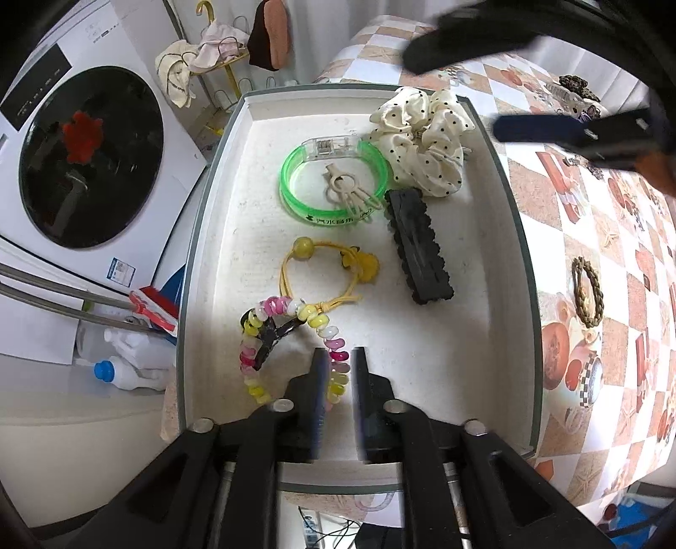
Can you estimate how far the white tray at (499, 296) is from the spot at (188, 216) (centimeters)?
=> 100.5 centimeters.
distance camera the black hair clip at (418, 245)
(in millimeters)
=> 162 millimeters.
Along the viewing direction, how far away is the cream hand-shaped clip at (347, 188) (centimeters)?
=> 17.1 centimeters.
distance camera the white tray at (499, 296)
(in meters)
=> 0.160 meters.
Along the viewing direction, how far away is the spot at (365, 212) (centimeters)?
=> 16.8 centimeters.
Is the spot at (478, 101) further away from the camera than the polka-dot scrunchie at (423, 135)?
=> Yes.
